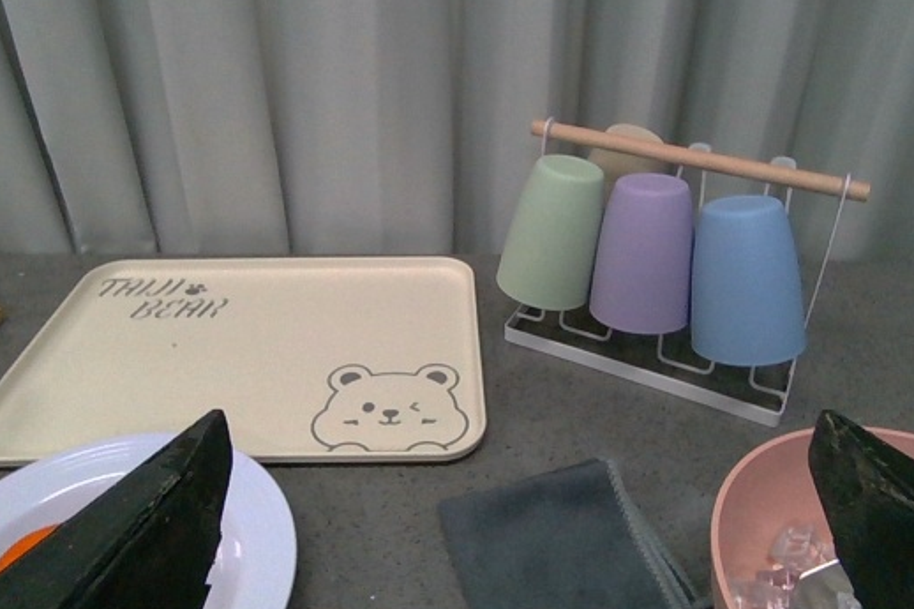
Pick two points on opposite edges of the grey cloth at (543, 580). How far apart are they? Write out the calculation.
Actual size ≈ 12.1 cm
Edge pixels: (468, 602), (662, 547)
Apparent size = √((662 − 468)² + (602 − 547)²) = 202 px
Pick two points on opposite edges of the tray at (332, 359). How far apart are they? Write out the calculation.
Actual size ≈ 38.7 cm
Edge pixels: (14, 362), (478, 358)
Apparent size = √((478 − 14)² + (362 − 358)²) = 464 px
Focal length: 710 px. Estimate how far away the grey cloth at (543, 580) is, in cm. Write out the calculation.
Distance = focal length × actual size / apparent size = 710 × 12.1 / 202 = 42.5 cm
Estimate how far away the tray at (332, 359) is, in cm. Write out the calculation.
Distance = focal length × actual size / apparent size = 710 × 38.7 / 464 = 59.2 cm
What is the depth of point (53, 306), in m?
0.67
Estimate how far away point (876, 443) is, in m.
0.09
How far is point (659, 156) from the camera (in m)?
0.53
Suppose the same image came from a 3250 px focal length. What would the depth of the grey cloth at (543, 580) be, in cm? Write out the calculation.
Distance = focal length × actual size / apparent size = 3250 × 12.1 / 202 = 194.7 cm
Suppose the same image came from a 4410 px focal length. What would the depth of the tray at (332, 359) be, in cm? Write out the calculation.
Distance = focal length × actual size / apparent size = 4410 × 38.7 / 464 = 367.8 cm
